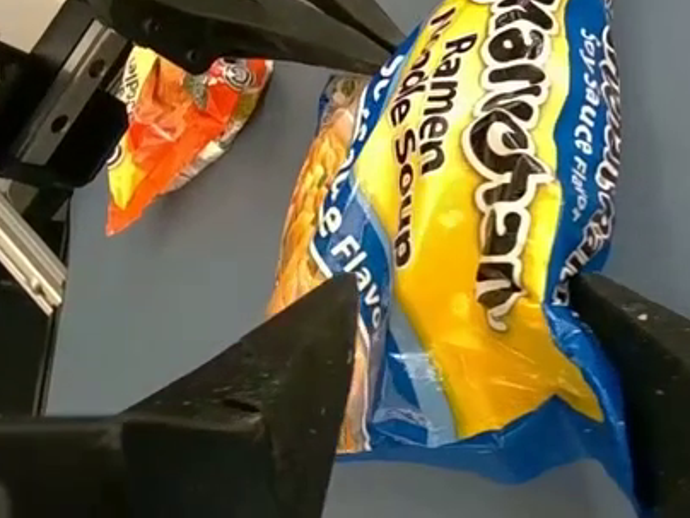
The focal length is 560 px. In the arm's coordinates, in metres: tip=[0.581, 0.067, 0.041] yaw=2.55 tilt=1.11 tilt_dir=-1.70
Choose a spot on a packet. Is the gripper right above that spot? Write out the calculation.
Packet: pixel (479, 195)
Spot straight below the gripper: (479, 300)
Offset right in the picture ~ 0.010 m
Offset up in the picture ~ 0.013 m
Picture right, in the arm's axes = (cos(yaw), sin(yaw)) = (cos(2.55), sin(2.55)) = (-0.830, 0.558)
Picture up, in the arm's axes = (-sin(yaw), cos(yaw)) = (-0.558, -0.830)
Move = offset right * picture right + offset up * picture up = 0.010 * (-0.830, 0.558) + 0.013 * (-0.558, -0.830) = (-0.016, -0.005) m
New position = tip + move = (0.581, 0.067) + (-0.016, -0.005) = (0.565, 0.062) m
Distance to move = sqrt((-0.016)**2 + (-0.005)**2) = 0.017 m
Lined up (within 0.02 m)? 0.017 < 0.02, so yes
